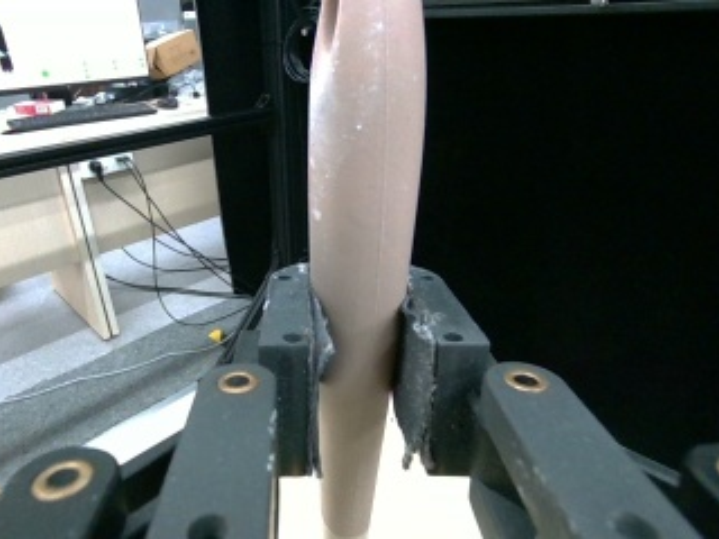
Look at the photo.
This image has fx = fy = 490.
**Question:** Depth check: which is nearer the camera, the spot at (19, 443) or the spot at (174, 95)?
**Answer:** In this photo, of the spot at (19, 443) and the spot at (174, 95), the one closer to the camera is the spot at (19, 443).

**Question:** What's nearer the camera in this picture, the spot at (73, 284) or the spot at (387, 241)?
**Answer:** From the camera's viewpoint, the closer of the spot at (73, 284) and the spot at (387, 241) is the spot at (387, 241).

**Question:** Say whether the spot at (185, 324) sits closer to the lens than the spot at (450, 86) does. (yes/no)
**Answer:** No.

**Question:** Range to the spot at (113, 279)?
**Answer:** Seen from the camera, the spot at (113, 279) lies at a depth of 6.9ft.

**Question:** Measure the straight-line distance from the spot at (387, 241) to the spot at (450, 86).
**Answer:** The spot at (450, 86) lies at a distance from the spot at (387, 241) of about 3.4ft.

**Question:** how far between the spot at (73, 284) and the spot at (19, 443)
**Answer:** distance from the spot at (73, 284) to the spot at (19, 443) is roughly 2.2ft

